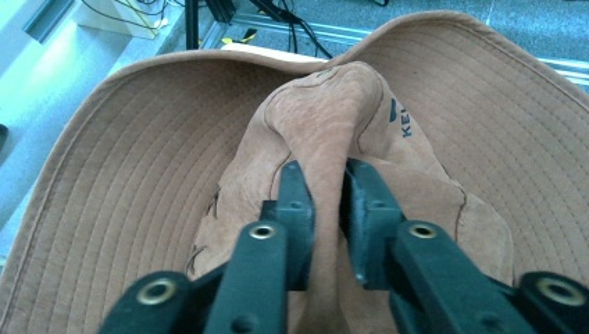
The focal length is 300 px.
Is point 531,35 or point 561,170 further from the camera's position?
point 531,35

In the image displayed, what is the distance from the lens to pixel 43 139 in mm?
1340

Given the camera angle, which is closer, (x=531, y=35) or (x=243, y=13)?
(x=531, y=35)

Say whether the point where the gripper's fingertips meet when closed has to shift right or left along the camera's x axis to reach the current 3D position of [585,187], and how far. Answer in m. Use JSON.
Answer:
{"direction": "right", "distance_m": 0.161}

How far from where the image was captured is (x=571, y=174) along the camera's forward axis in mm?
180

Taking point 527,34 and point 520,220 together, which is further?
point 527,34

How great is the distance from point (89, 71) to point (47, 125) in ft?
1.031

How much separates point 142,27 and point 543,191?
1.563m

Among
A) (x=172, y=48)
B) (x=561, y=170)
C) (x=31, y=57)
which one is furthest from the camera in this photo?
(x=172, y=48)

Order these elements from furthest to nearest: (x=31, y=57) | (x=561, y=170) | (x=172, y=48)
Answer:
(x=172, y=48) → (x=31, y=57) → (x=561, y=170)

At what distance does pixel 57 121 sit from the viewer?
4.468 ft

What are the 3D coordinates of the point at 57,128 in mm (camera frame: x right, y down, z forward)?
(-1063, -170, 1346)

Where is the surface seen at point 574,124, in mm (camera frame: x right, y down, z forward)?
(169, -25, 180)

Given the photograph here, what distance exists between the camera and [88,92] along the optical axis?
139.1 centimetres

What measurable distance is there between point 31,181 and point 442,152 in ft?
5.310

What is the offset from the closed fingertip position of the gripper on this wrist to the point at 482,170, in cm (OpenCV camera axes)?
(11.8, -0.4, 9.1)

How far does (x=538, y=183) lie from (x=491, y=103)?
0.194 feet

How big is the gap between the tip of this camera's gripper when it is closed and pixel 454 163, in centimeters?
14.2

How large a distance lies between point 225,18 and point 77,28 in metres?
0.872

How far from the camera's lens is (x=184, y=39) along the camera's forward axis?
136.5cm

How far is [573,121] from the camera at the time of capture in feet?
0.592

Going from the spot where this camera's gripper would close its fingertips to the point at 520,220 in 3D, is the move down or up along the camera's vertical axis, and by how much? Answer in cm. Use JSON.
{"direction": "down", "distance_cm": 2.9}

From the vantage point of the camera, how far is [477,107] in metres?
0.207

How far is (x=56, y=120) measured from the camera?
1367 mm

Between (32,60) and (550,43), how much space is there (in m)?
1.840

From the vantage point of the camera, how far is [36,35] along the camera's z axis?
3.382 ft

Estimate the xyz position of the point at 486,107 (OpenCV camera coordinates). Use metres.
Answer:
(0.133, -0.040, 0.205)
